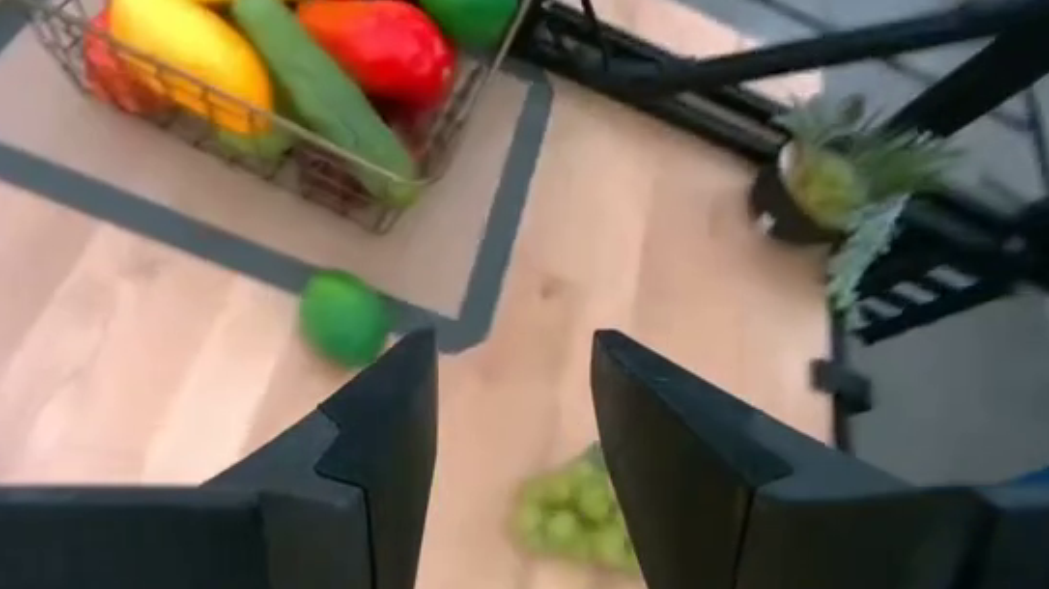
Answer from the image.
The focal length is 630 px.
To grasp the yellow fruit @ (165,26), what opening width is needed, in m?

Approximately 0.056 m.

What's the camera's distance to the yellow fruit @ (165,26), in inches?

The camera is 14.1 in from the yellow fruit @ (165,26).

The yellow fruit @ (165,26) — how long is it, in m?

Roughly 0.109 m.

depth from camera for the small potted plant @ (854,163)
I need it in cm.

It's roughly 52.5 cm from the lens.

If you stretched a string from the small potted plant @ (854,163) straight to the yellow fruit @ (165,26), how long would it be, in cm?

Around 53.4 cm, point to point.

